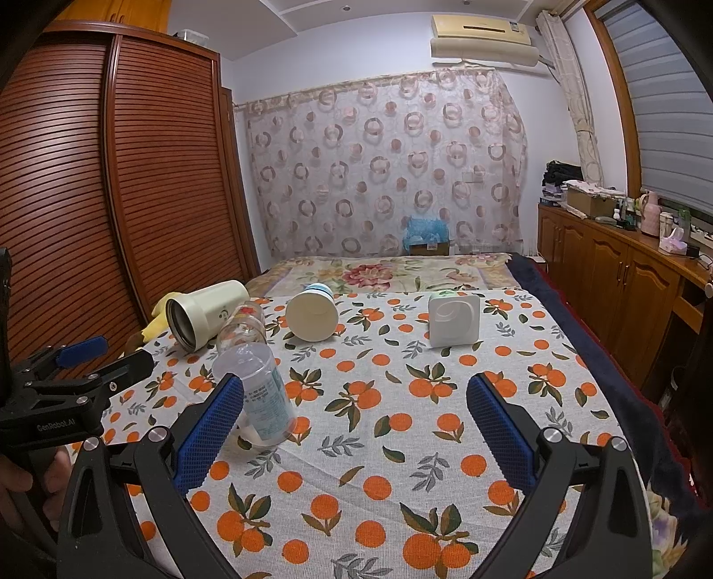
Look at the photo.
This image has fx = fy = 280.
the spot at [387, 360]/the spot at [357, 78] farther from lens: the spot at [357, 78]
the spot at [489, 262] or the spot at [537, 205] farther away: the spot at [537, 205]
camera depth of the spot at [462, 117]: 1.65 m
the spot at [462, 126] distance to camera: 1.68 m
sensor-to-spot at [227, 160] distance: 1.23 m
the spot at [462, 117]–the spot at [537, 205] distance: 0.94 m
